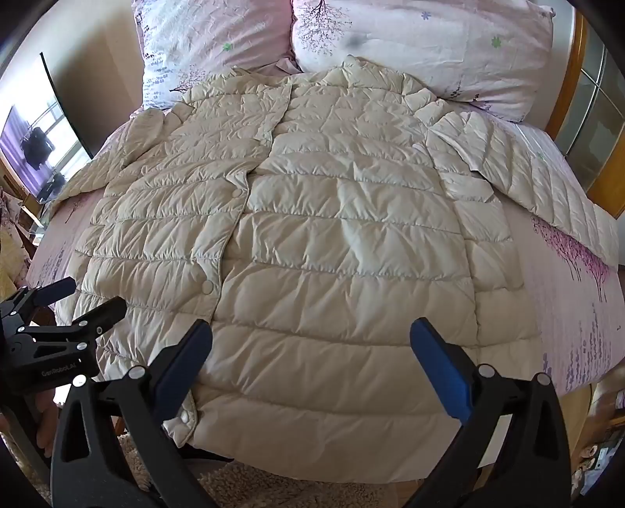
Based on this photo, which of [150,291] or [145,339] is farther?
[150,291]

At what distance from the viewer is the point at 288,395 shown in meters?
0.12

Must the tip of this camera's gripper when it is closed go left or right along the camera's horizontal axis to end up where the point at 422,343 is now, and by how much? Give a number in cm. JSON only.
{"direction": "right", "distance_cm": 4.8}

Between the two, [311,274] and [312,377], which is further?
[311,274]

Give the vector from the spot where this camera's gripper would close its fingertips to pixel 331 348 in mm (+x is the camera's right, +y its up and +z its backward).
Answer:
(12, -20, -10)

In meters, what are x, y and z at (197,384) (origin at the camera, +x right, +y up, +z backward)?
(-0.075, -0.085, -0.129)

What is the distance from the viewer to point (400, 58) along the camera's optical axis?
0.30 m

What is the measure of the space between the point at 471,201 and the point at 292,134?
0.21 meters

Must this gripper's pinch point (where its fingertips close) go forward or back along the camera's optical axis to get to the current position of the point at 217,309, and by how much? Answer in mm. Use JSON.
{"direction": "forward", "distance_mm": 28}

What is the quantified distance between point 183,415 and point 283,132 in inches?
11.99

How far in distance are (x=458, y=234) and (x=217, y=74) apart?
1.606ft

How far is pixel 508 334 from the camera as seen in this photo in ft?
0.43

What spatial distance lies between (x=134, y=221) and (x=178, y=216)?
2.70 inches

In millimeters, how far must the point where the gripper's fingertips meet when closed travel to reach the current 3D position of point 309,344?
22

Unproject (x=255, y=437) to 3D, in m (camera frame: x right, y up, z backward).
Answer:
(-0.033, -0.108, -0.109)

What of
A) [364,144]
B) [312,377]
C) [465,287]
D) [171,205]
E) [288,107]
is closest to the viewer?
[312,377]

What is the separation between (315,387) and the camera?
0.415ft

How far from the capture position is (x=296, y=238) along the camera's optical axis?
0.18 metres

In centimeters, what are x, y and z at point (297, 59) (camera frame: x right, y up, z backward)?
(-3.0, 41.2, -37.8)

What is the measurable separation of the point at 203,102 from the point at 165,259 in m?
0.35

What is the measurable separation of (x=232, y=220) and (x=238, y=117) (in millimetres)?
222

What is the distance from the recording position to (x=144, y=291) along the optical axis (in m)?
0.17

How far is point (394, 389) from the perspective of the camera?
0.12 m

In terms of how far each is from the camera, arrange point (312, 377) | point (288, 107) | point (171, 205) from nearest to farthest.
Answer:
point (312, 377)
point (171, 205)
point (288, 107)

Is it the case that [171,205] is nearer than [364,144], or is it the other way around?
[171,205]

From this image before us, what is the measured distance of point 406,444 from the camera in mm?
102

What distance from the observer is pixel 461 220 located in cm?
18.4
